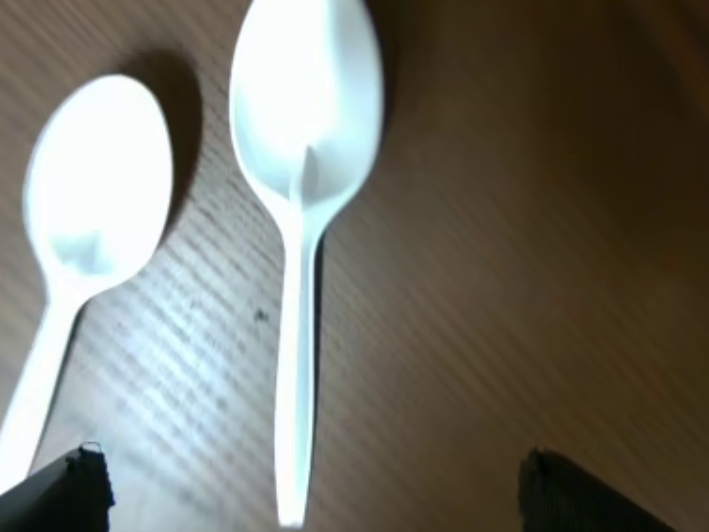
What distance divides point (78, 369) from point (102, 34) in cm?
9.7

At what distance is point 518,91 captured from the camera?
15.3cm

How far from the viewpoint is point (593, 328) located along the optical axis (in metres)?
0.17

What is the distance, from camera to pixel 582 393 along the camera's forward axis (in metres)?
0.18

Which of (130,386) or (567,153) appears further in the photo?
(130,386)

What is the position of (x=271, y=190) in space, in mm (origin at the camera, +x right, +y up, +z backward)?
(-21, 19, -152)

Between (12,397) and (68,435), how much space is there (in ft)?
0.07

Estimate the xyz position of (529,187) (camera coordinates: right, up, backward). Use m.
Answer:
(0.045, 0.020, -0.161)

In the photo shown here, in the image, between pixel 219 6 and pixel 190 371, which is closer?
pixel 219 6

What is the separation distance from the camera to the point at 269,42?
14.0 cm

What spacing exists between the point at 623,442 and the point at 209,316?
0.13 meters

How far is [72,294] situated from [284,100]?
0.278ft

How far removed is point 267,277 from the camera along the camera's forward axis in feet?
0.56

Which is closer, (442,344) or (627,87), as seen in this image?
(627,87)

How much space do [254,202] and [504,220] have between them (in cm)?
6.6

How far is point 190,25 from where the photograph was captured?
147 mm

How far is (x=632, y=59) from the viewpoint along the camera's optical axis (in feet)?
0.49

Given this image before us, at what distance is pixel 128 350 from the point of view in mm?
177

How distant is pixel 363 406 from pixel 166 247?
74 millimetres

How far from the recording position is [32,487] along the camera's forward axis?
0.247 ft

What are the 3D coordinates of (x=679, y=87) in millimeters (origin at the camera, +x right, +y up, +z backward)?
(78, 43, -153)
